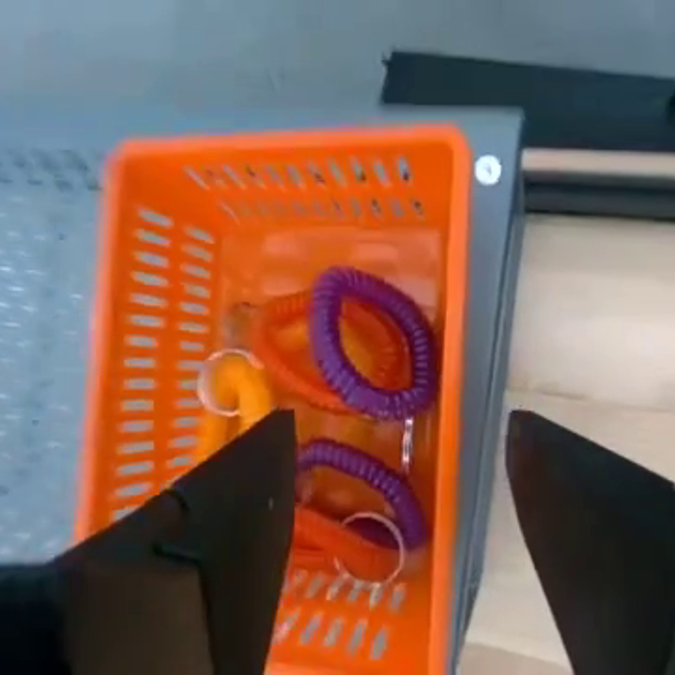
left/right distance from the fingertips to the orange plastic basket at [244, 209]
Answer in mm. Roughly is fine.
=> 51 millimetres to the left.
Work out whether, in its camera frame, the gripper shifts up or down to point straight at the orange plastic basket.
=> It has to go up to point at the orange plastic basket.
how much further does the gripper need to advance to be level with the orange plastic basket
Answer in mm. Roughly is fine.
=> 135 millimetres or so.
